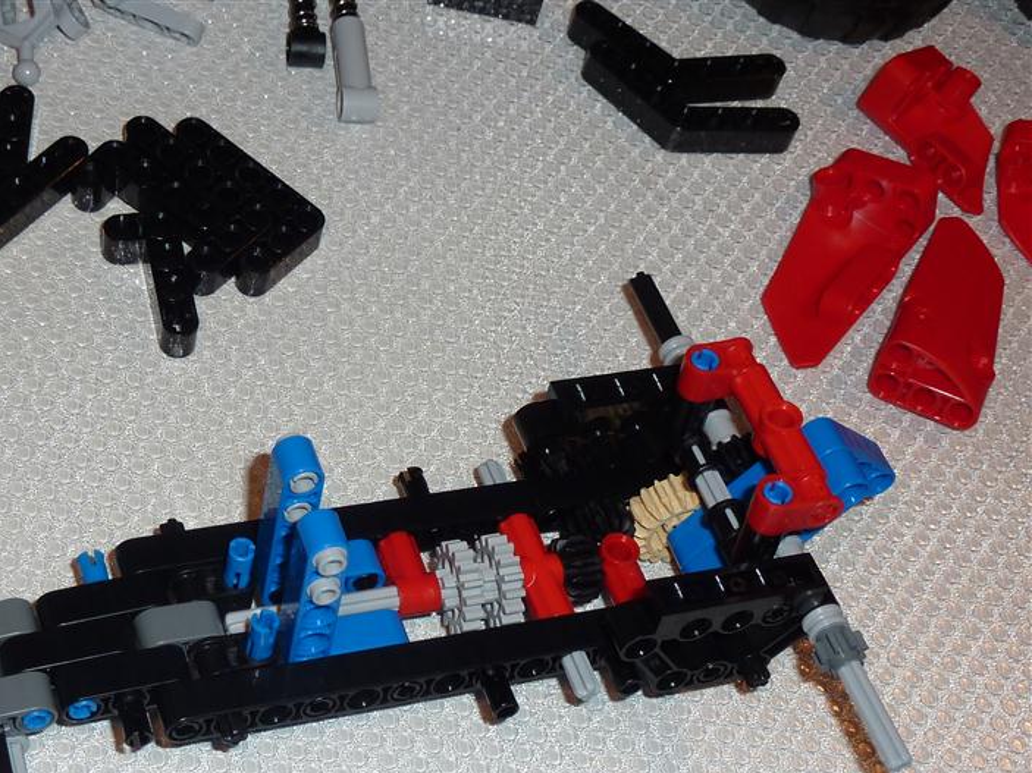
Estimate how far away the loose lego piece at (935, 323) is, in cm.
38.8
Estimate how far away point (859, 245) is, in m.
0.382
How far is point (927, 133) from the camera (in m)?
0.404
